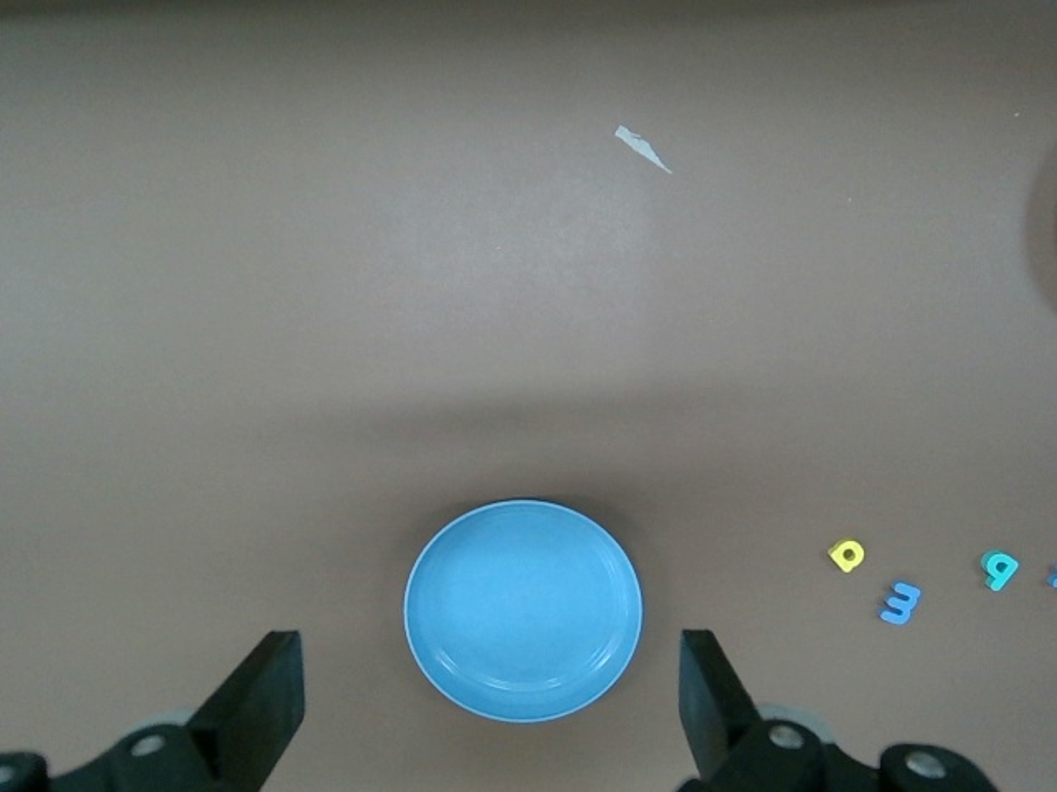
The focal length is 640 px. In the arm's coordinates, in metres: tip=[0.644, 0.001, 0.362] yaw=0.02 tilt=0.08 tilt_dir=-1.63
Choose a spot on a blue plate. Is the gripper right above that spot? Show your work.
Blue plate: pixel (522, 601)
Going straight down, the gripper lands at: (524, 401)
Error right in the picture ≈ -0.004 m
Error up in the picture ≈ -0.172 m
Picture right, in the arm's axes = (cos(yaw), sin(yaw)) = (cos(0.02), sin(0.02)) = (1.000, 0.020)
Picture up, in the arm's axes = (-sin(yaw), cos(yaw)) = (-0.020, 1.000)
Move = error right · picture right + error up · picture up = -0.004 · (1.000, 0.020) + (-0.172) · (-0.020, 1.000) = (-0.001, -0.172) m
Target = tip + move = (0.644, 0.001) + (-0.001, -0.172) = (0.643, -0.171) m
Length of the move = √((-0.001)² + (-0.172)²) = 0.172 m
Lined up (within 0.02 m)? 0.172 ≥ 0.02, so no
